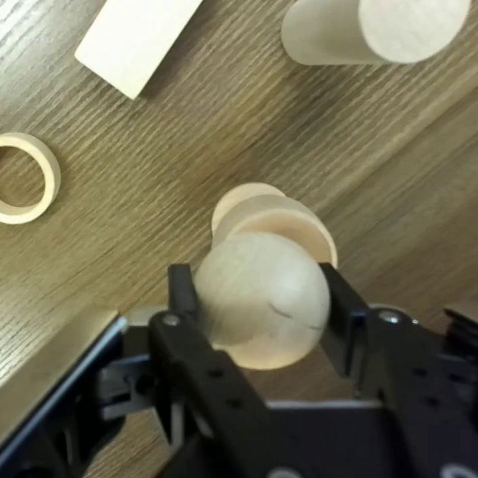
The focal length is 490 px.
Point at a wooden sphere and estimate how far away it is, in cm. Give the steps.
Position in the image: (260, 283)
Endpoints: (252, 232), (274, 368)
Size in pixels = √((274 - 252)² + (368 - 232)²) = 138 px
True size ≈ 4.1 cm
Distance = focal length × true size / size in pixels = 490 × 4.1 / 138 = 14.6 cm
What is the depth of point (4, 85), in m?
0.223
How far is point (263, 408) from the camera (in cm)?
8.6
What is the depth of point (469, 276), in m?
0.252
